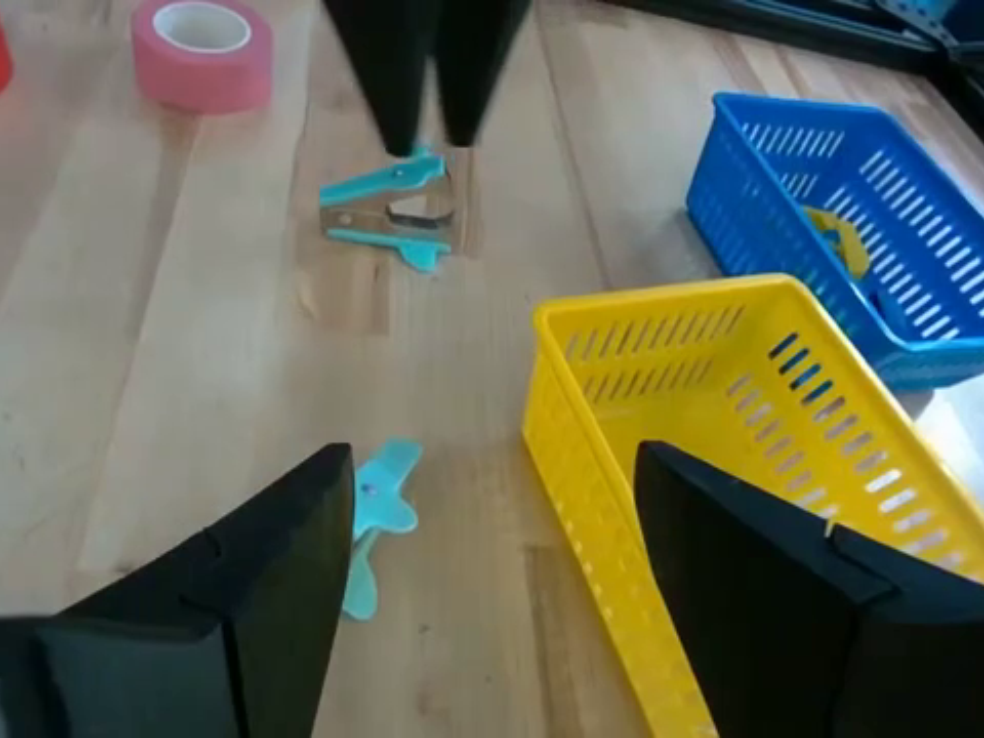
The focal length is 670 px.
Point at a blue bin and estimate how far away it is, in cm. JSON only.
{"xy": [968, 310], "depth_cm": 30.4}
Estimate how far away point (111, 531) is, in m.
0.19
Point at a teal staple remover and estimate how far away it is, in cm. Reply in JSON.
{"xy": [361, 218], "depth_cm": 28.9}
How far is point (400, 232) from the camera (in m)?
0.29
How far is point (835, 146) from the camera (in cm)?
35.5
